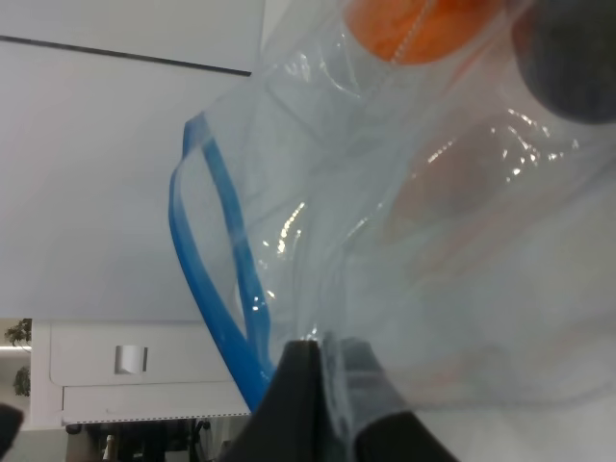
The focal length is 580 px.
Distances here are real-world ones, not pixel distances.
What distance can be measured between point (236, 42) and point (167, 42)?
7.9cm

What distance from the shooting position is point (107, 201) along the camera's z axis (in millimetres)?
717

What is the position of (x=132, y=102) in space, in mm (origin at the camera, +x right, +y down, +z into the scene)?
(-202, -154, 681)

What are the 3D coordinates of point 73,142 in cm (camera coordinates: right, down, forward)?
(-26.9, -10.7, 67.8)

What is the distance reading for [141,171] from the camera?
2.352 ft

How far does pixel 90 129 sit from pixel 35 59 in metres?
0.09

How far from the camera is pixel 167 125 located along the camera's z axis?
0.71 m

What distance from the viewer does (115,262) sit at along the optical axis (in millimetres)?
752

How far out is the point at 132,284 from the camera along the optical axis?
2.534 ft

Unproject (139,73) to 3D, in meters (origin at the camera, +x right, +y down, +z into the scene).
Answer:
(-0.192, -0.185, 0.671)

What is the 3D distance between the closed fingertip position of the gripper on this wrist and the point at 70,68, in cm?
62.6

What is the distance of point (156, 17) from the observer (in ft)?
2.13

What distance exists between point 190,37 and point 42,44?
0.16m

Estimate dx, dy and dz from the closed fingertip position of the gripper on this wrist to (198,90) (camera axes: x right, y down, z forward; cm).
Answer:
(-13.4, -20.4, 58.0)

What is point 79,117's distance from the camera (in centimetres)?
66.9

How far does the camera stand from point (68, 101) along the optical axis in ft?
2.16

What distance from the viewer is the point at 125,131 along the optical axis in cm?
69.2

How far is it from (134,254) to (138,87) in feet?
0.70

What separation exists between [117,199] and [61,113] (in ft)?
0.39

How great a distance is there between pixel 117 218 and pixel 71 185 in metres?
0.07
